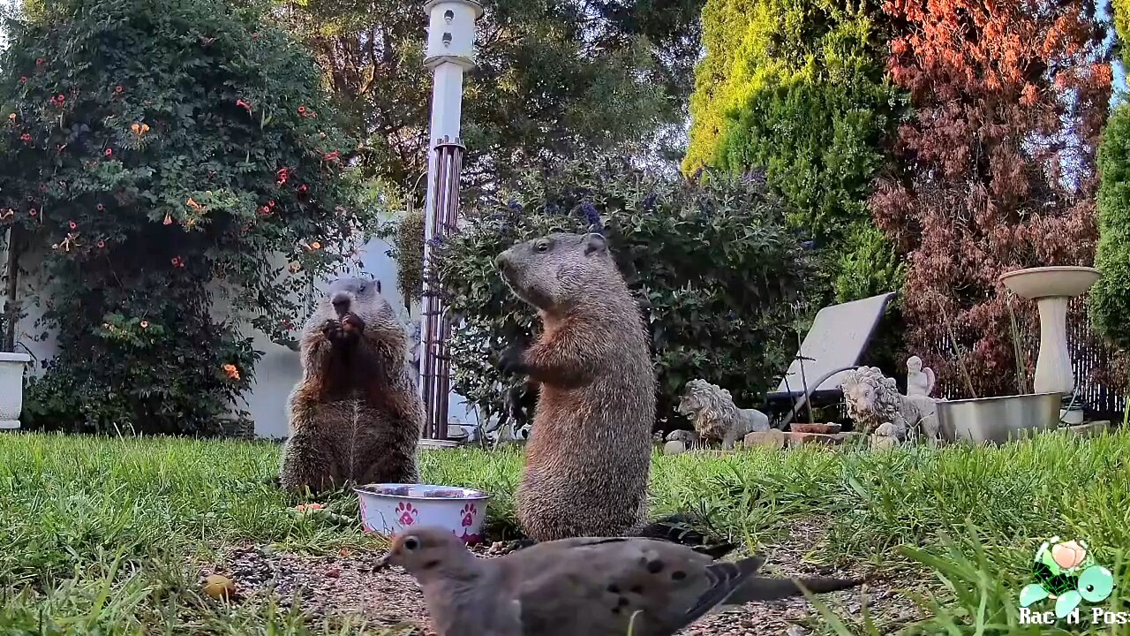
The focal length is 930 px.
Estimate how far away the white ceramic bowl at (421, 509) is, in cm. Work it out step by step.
Endpoints: (358, 506), (486, 515)
Physical size ≈ 30.6 cm
Apparent size = √((486 − 358)² + (515 − 506)²) = 128 px
Distance from the camera = focal length × physical size / apparent size = 930 × 30.6 / 128 = 222.3 cm
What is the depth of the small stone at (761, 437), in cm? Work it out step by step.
Endpoints: (744, 438), (785, 439)
Physical size ≈ 24.8 cm
Apparent size = √((785 − 744)² + (439 − 438)²) = 41 px
Distance from the camera = focal length × physical size / apparent size = 930 × 24.8 / 41 = 562.5 cm
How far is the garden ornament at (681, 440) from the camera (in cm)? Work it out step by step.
Endpoints: (664, 446), (697, 435)
Physical size ≈ 22.1 cm
Apparent size = √((697 − 664)² + (446 − 435)²) = 35 px
Distance from the camera = focal length × physical size / apparent size = 930 × 22.1 / 35 = 587.2 cm
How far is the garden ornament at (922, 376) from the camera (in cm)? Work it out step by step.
Endpoints: (918, 356), (918, 396)
Physical size ≈ 28.3 cm
Apparent size = 396 − 356 = 40 px
Distance from the camera = focal length × physical size / apparent size = 930 × 28.3 / 40 = 658.0 cm
